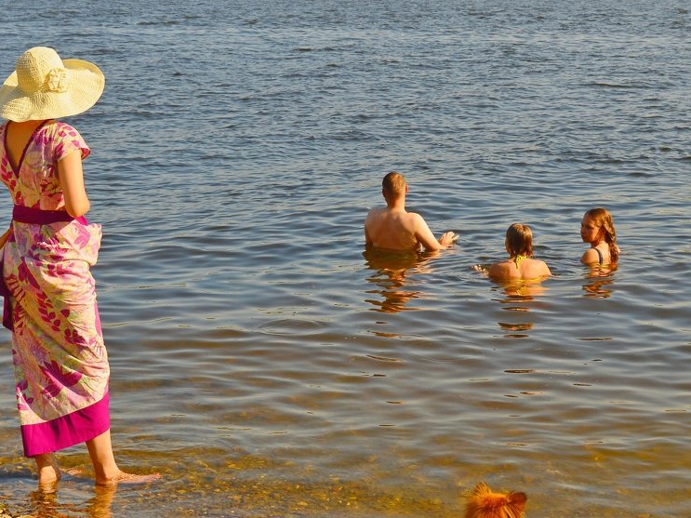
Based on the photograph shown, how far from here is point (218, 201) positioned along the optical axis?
1327 centimetres

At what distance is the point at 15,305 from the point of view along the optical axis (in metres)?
5.39

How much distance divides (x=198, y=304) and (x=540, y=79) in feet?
52.9

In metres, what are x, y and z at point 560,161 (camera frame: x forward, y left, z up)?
(15.54, -3.00, 1.36)

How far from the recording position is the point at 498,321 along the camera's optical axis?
349 inches

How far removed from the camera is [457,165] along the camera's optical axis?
50.4 feet

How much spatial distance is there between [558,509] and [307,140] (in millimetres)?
12186

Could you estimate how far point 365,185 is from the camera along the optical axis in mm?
14150

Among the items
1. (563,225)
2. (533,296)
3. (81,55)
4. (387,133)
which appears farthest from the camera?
(81,55)

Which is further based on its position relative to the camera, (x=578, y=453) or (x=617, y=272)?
(x=617, y=272)

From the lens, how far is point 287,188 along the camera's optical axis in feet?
46.1

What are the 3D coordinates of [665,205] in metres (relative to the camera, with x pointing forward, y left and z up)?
(12.83, -3.70, 0.61)

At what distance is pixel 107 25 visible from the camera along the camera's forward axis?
37.5 m

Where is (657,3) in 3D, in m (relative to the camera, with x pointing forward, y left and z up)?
(45.30, -12.79, 10.47)

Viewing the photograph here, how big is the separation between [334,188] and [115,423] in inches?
300

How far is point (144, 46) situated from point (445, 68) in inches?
371

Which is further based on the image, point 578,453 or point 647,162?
point 647,162

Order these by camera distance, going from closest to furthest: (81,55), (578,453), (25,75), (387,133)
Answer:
1. (25,75)
2. (578,453)
3. (387,133)
4. (81,55)

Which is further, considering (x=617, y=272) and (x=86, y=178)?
(x=86, y=178)

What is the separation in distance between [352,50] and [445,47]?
248 centimetres

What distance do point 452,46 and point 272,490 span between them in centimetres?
2539

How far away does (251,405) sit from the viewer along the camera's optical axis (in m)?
7.07

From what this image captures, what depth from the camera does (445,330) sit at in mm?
8677
